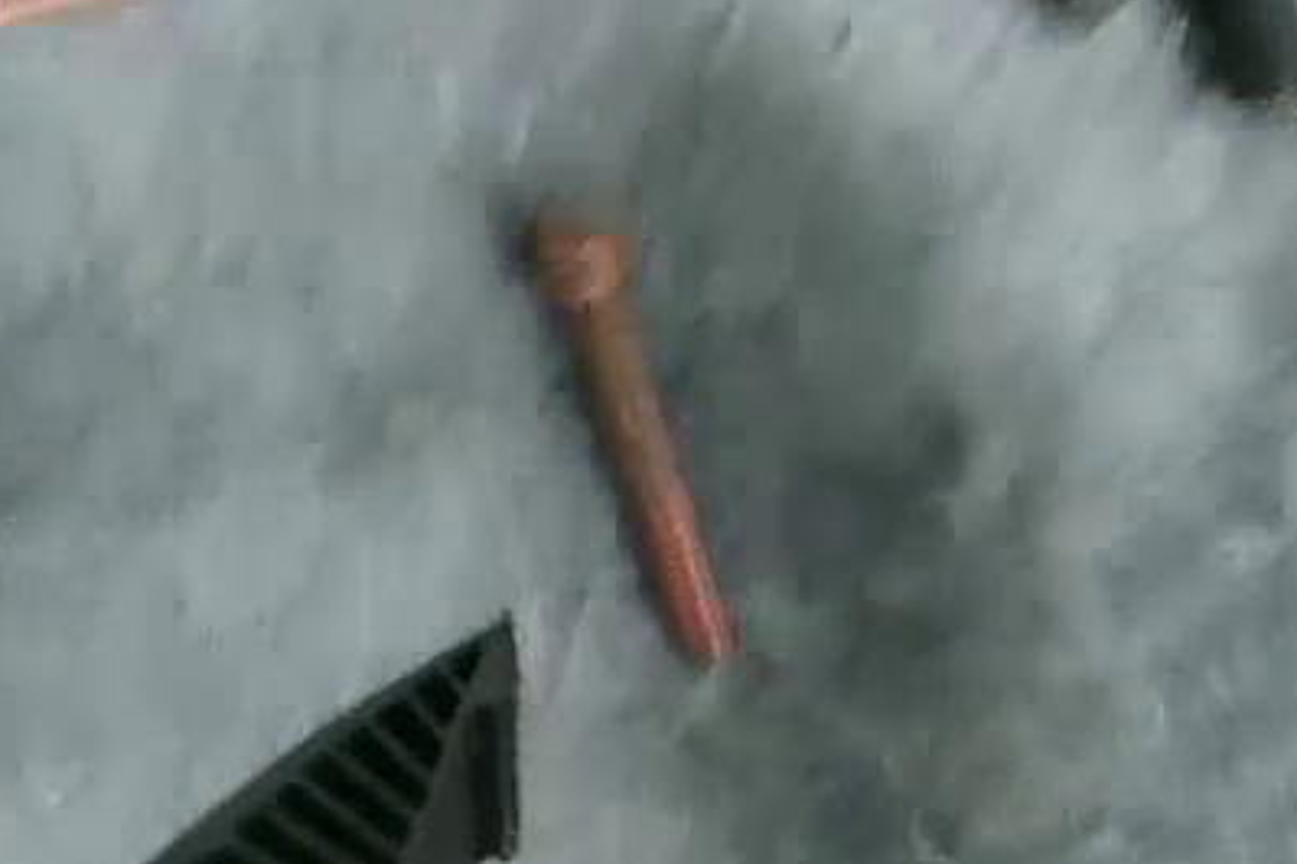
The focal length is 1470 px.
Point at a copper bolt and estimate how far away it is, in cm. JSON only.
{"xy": [578, 262], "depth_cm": 22.4}
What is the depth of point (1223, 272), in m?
0.25
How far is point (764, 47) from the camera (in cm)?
24.2
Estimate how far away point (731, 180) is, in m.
0.24
